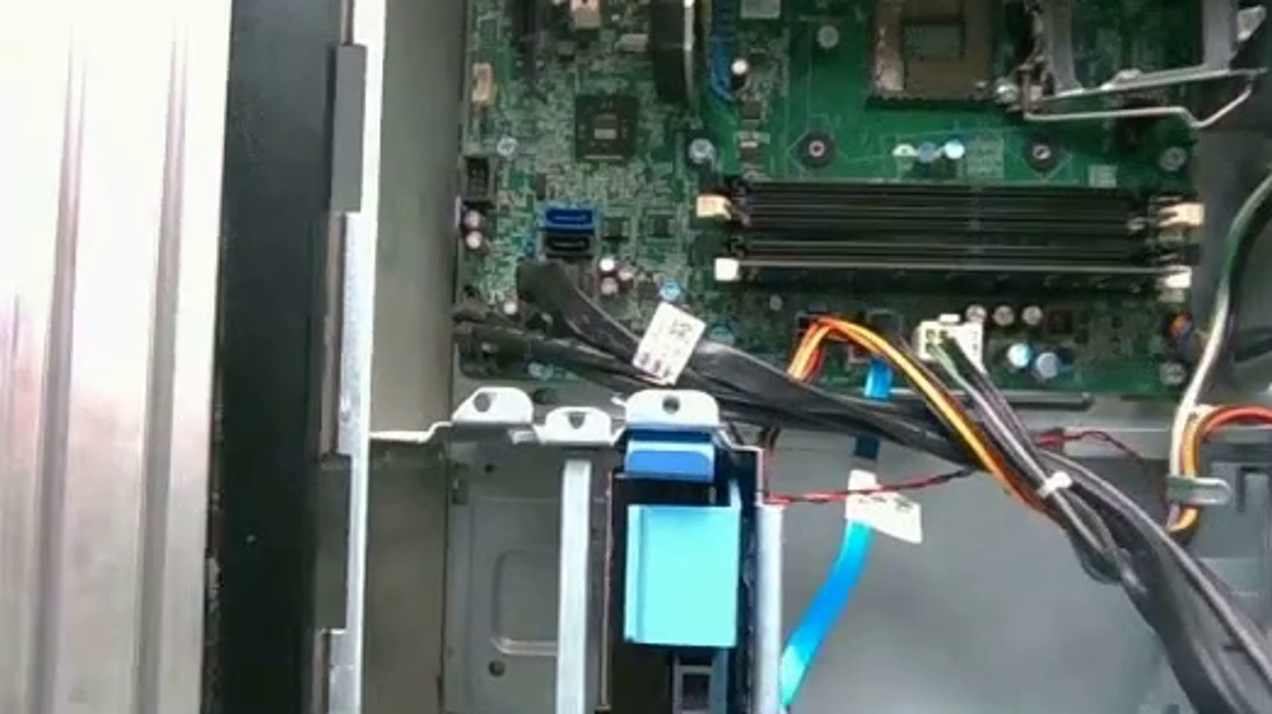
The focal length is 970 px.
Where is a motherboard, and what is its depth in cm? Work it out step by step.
Location: (878, 64)
Edges: (472, 68), (1212, 106)
Size in the image = sqrt((1212 - 472)^2 + (106 - 68)^2) = 741 px
True size ≈ 23.9 cm
Depth = focal length * true size / size in the image = 970 * 23.9 / 741 = 31.3 cm
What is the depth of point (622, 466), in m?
0.186
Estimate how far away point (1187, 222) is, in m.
0.300
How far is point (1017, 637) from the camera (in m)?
0.333
